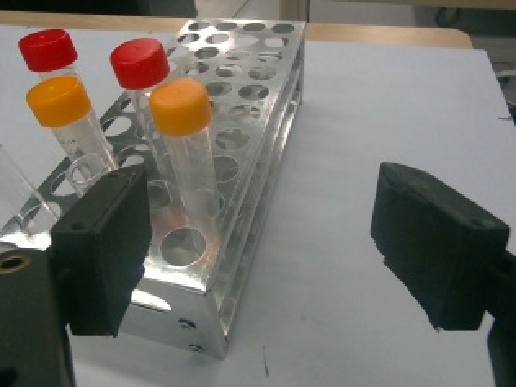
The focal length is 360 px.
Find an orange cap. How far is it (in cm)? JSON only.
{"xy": [57, 98], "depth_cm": 12.9}
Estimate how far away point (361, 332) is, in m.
0.188
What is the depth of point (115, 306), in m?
0.076
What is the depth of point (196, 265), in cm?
13.9
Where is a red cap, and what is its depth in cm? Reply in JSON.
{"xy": [136, 57], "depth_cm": 13.1}
